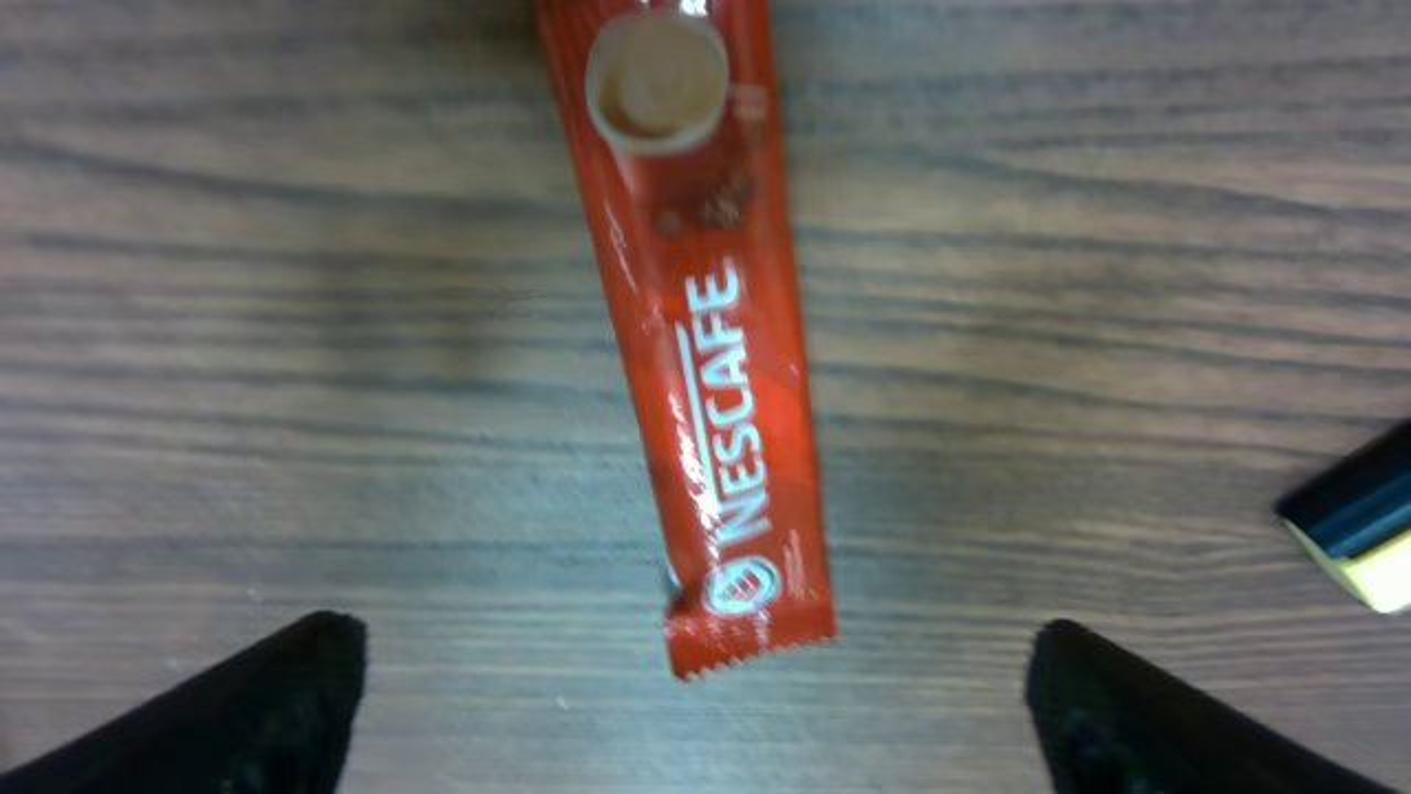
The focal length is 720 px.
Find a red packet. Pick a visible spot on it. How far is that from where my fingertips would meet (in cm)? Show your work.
Where the fingertips would meet: pixel (697, 657), depth ≈ 9.5 cm
Red packet: pixel (658, 65), depth ≈ 9.1 cm
Forward = object depth − fingertip depth = 9.1 − 9.5 = -0.4 cm
Right of the fingertips ≈ -0.5 cm
Down from the fingertips ≈ -7.7 cm
Distance = √(forward² + right² + down²) = √((-0.4)² + (-0.5)² + (-7.7)²) = 7.7 cm
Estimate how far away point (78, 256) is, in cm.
10.9
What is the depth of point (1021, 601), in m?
0.145
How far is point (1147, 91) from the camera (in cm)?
10.2
